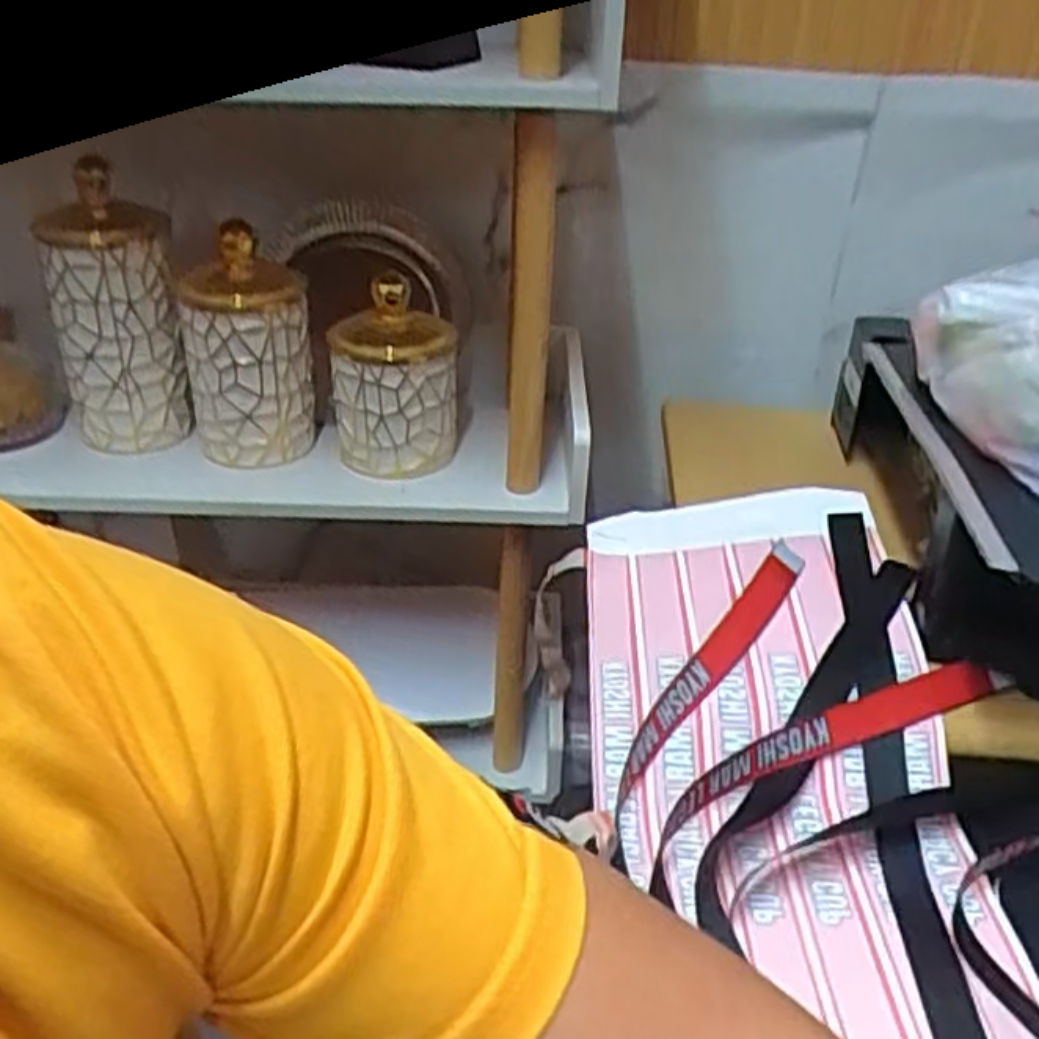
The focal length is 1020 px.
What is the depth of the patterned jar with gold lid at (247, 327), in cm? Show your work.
Endpoints: (233, 217), (260, 468)
Actual size ≈ 22.3 cm
Size in the image = √((260 - 233)² + (468 - 217)²) = 252 px
Depth = focal length × actual size / size in the image = 1020 × 22.3 / 252 = 90.3 cm
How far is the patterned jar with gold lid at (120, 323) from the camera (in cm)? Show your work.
Endpoints: (87, 153), (154, 451)
Actual size ≈ 27.3 cm
Size in the image = √((154 - 87)² + (451 - 153)²) = 305 px
Depth = focal length × actual size / size in the image = 1020 × 27.3 / 305 = 91.3 cm
